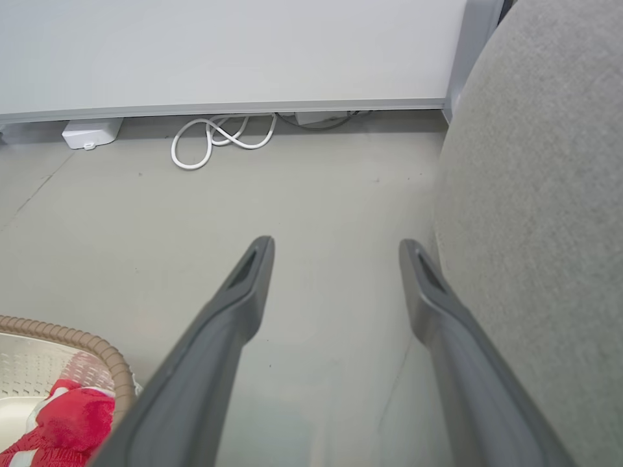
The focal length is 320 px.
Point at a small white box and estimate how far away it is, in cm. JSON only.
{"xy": [91, 133], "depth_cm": 62.0}
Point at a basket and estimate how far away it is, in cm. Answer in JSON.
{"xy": [56, 333], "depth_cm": 21.1}
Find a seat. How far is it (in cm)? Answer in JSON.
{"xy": [607, 227], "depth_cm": 10.5}
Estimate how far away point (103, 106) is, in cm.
57.2
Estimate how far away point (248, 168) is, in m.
0.572
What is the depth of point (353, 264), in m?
0.434
